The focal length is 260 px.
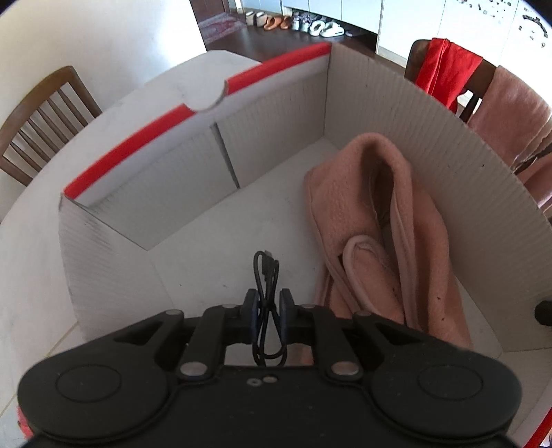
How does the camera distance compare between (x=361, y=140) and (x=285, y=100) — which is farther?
(x=285, y=100)

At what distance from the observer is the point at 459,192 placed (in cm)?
12.7

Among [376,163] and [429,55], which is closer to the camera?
[376,163]

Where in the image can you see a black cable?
(267, 276)

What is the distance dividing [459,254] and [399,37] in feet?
5.987

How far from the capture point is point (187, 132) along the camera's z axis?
13.9 centimetres

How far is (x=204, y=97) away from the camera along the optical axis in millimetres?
283

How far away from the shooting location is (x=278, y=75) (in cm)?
14.2

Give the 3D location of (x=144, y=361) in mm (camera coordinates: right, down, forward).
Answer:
(-34, 34, 57)

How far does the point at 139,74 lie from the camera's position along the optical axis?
0.822 m

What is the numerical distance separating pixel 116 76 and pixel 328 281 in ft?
3.637

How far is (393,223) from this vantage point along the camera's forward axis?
14.0 cm

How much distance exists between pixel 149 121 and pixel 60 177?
0.162 m

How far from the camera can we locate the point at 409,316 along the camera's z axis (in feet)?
0.465

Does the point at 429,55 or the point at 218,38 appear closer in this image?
the point at 429,55

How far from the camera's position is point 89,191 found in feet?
0.403

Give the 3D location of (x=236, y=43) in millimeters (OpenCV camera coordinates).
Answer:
(-293, -1578, 1671)

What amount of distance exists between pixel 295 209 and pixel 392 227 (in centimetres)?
8.6

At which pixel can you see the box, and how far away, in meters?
[397, 103], 0.133 meters
